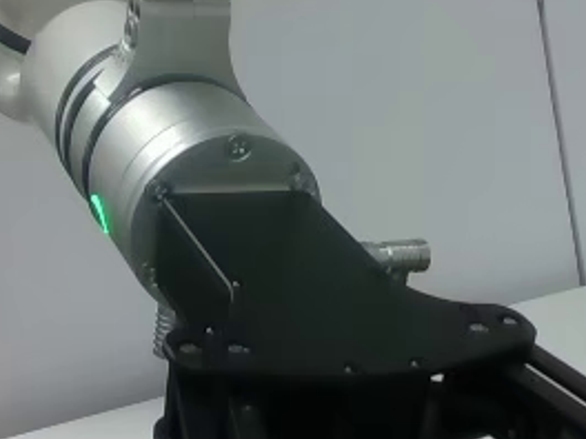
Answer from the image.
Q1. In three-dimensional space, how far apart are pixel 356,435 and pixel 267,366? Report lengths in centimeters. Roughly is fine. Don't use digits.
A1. Three centimetres

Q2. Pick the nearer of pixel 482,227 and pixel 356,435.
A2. Pixel 356,435

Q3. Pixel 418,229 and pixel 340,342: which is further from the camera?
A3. Pixel 418,229

